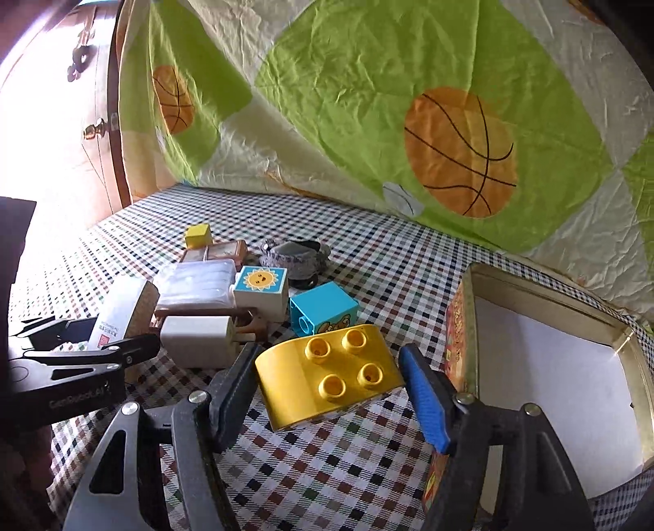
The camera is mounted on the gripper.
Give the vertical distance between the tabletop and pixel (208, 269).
0.023 m.

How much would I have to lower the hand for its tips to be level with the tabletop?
0.041 m.

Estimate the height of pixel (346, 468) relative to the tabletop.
0.000 m.

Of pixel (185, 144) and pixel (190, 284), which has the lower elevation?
Pixel (190, 284).

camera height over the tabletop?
0.151 m.

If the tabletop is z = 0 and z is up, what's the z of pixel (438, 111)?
0.173 m.

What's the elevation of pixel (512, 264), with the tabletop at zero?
0.000 m.

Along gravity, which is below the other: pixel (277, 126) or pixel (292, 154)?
Pixel (292, 154).

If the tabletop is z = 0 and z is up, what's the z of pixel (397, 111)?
0.162 m.

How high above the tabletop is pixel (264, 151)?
0.082 m.

